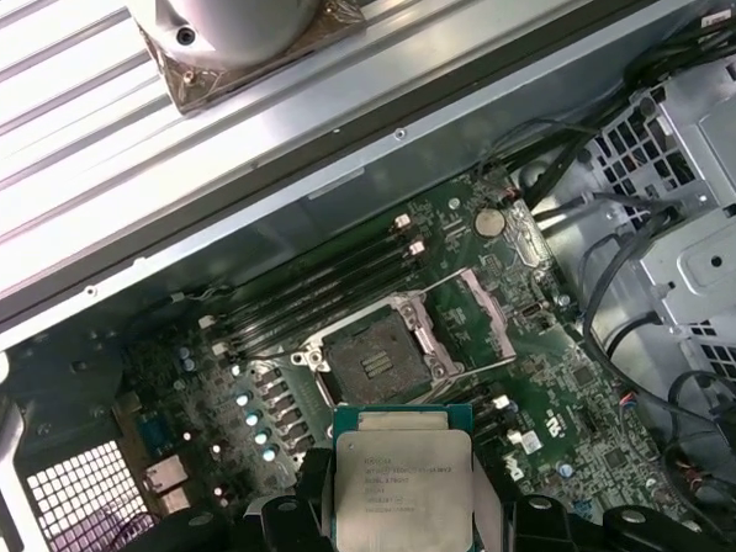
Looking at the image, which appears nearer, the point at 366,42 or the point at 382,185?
the point at 382,185

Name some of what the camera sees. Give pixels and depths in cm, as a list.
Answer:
- cpu cover (496,309): 33.3 cm

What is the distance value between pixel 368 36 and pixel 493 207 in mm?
169

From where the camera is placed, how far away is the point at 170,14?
1.093ft

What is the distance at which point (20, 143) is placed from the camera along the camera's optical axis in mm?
383

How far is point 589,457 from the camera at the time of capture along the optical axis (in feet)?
1.07

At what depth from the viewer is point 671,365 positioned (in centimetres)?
34.2

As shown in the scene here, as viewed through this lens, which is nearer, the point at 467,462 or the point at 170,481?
the point at 467,462

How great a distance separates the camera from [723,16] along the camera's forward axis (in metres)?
0.26

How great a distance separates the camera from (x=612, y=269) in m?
0.28

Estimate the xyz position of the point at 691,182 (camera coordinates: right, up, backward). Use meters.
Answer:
(0.181, 0.052, -0.269)

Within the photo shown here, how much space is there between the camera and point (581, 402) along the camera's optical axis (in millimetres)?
329

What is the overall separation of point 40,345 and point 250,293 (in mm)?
133

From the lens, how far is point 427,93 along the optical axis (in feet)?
0.64

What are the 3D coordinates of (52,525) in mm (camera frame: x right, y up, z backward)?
(-147, -117, -226)

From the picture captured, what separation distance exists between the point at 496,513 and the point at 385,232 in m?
0.24

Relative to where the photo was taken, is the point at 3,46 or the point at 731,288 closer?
the point at 731,288

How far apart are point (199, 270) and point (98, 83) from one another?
0.722 ft
